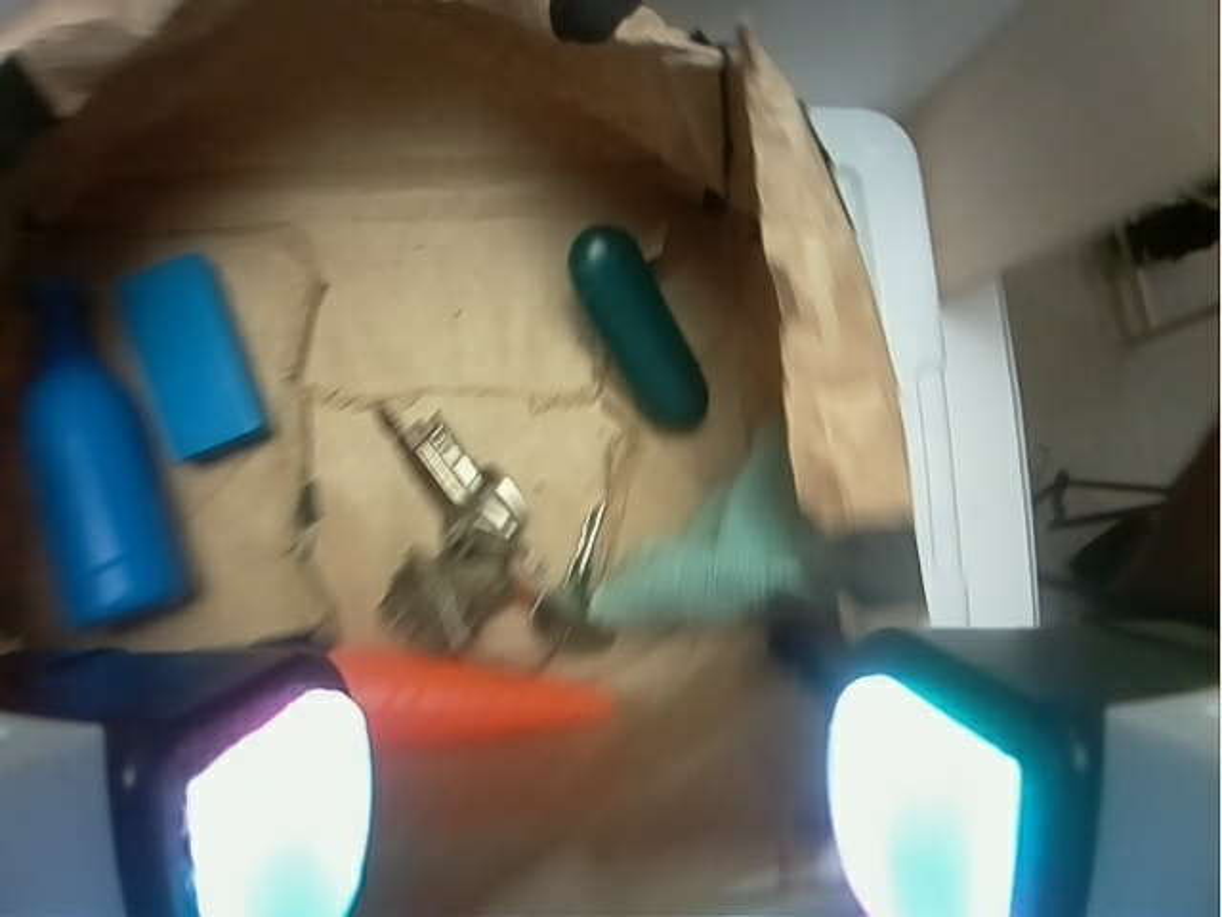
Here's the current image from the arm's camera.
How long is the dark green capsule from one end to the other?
7 cm
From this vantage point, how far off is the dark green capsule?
20 cm
